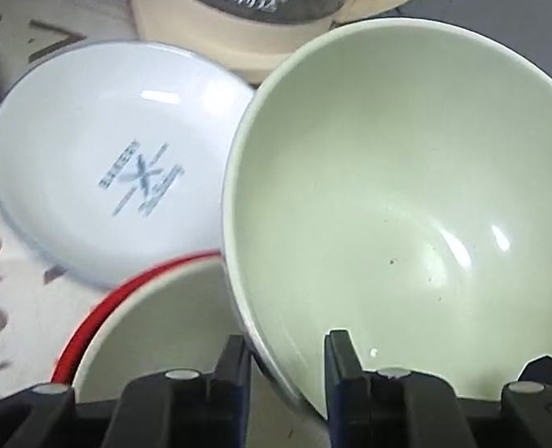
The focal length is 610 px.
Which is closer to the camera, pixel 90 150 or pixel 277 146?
pixel 277 146

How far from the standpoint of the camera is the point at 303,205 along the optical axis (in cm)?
20.5

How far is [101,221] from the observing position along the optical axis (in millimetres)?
330

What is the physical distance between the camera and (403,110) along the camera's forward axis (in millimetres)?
214

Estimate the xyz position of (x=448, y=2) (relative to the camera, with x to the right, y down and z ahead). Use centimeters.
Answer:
(22.2, -28.6, 72.2)

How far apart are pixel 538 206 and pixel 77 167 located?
254 mm

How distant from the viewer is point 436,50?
20.3 cm

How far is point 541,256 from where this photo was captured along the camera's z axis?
214 millimetres

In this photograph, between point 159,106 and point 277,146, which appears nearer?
point 277,146

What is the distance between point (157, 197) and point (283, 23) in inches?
5.75

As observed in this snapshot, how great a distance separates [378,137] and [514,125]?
5.3 cm

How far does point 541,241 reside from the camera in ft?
0.705

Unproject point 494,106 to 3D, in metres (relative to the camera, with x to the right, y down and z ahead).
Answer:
(0.082, -0.044, 0.213)

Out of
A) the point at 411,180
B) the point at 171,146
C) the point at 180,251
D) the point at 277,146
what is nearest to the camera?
the point at 277,146

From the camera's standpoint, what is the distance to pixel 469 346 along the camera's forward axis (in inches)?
8.40

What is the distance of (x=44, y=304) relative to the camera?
0.294m

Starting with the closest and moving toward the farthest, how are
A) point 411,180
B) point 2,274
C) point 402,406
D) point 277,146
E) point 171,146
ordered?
point 402,406 → point 277,146 → point 411,180 → point 2,274 → point 171,146

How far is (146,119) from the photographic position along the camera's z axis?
0.373 metres

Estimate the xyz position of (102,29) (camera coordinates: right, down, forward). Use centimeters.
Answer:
(-12.7, -14.0, 41.0)

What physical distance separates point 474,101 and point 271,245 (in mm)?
94

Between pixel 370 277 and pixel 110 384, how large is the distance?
0.098 metres

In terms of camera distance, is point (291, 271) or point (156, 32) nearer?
point (291, 271)
